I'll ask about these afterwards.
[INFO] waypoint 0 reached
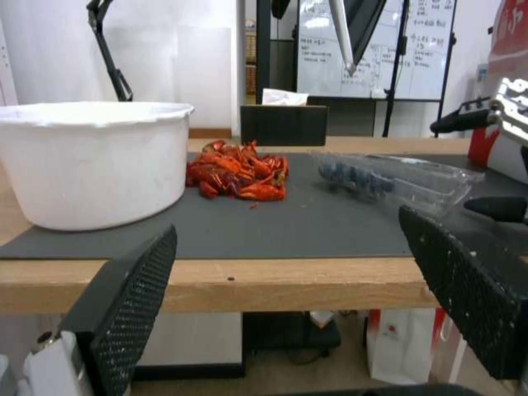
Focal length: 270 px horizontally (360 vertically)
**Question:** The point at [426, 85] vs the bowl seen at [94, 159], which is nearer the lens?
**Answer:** The bowl seen at [94, 159]

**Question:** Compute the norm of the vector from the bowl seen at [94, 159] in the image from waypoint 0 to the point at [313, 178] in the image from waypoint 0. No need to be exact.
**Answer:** 13in

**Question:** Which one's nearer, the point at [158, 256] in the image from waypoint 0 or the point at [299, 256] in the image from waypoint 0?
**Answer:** The point at [158, 256] in the image from waypoint 0

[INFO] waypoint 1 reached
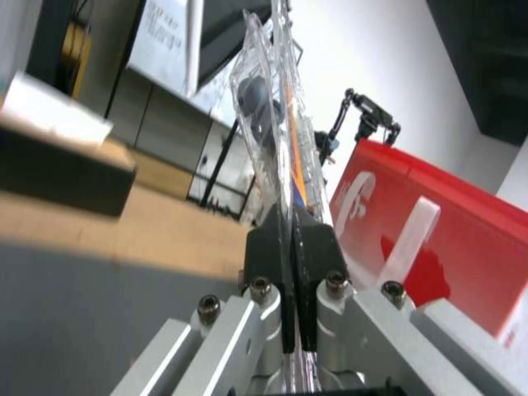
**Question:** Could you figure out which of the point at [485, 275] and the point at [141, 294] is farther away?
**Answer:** The point at [141, 294]

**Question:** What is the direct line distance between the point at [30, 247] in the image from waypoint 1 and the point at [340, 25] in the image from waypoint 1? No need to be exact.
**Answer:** 110in

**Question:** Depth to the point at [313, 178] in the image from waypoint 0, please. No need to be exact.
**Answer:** 18in

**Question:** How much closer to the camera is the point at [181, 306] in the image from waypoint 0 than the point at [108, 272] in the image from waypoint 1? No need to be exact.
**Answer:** 5in

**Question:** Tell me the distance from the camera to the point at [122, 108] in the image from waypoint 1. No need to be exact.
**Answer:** 87in

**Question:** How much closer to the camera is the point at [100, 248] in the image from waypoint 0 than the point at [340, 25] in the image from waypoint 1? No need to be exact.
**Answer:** 91in

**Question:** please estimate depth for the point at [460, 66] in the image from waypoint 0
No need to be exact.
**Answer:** 102in

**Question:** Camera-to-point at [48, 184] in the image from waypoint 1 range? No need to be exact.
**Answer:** 15in

